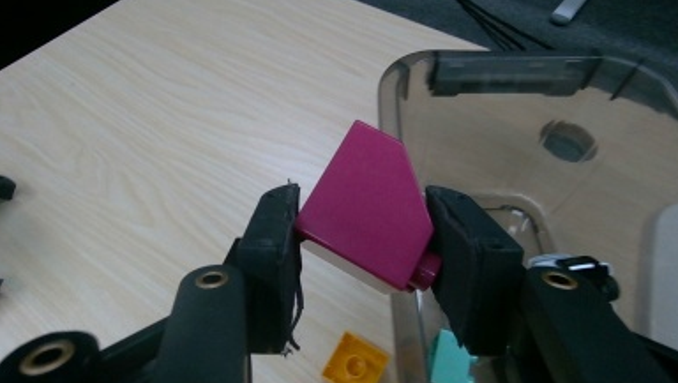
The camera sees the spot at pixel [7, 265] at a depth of 295 millimetres.
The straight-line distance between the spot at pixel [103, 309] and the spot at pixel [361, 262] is 269 millimetres.
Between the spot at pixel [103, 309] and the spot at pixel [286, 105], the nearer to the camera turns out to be the spot at pixel [103, 309].
